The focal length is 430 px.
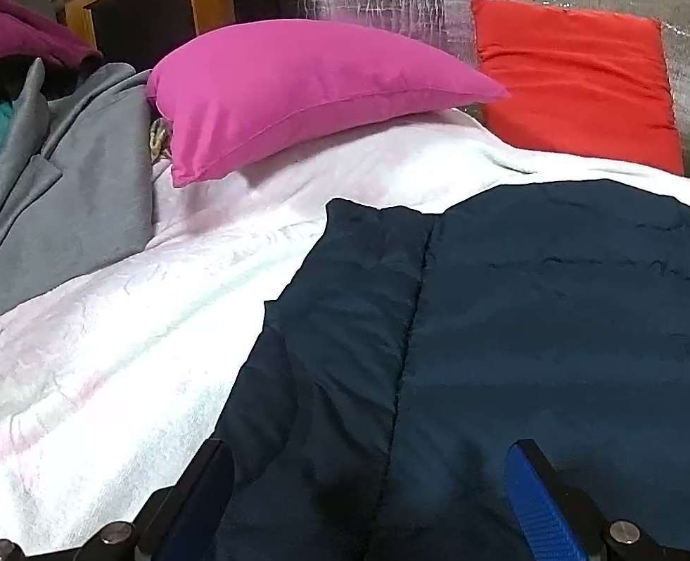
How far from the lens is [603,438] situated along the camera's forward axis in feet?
0.435

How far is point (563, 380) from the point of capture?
6.24 inches

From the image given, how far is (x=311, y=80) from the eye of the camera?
406mm

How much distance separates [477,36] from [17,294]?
871 millimetres

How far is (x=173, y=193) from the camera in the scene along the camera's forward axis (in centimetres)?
54.3

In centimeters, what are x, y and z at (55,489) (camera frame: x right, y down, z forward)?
(-18.1, 12.1, 19.8)

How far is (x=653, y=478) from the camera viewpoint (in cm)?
11.3

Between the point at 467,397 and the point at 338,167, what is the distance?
38.7 cm

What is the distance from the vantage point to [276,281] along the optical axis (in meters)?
0.357

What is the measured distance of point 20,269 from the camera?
1.323ft

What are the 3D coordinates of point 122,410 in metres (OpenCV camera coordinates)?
(-0.148, 0.082, 0.250)

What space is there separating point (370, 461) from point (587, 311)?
127 mm

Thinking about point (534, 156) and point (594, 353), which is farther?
point (534, 156)

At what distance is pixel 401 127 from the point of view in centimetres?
51.0

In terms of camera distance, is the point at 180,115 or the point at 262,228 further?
the point at 262,228

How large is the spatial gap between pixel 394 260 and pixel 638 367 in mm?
144

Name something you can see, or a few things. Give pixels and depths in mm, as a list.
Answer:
- red pillow [578,74]: 639 mm
- white bedspread [72,370]: 292 mm
- pink pillow [311,89]: 408 mm
- dark navy quilted jacket [578,356]: 167 mm

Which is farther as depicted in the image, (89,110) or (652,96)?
(652,96)
